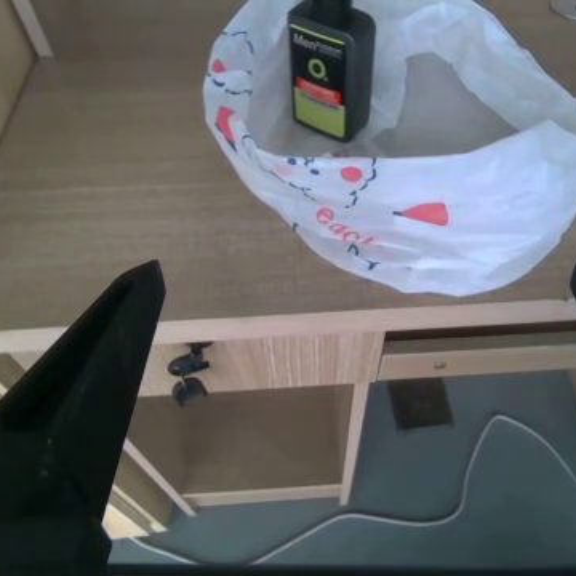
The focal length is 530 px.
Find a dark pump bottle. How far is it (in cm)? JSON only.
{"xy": [333, 31], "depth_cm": 37.8}
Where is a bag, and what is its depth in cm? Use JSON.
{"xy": [432, 205], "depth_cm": 28.8}
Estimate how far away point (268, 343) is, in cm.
41.8
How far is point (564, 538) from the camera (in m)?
0.967
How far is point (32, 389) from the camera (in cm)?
8.7
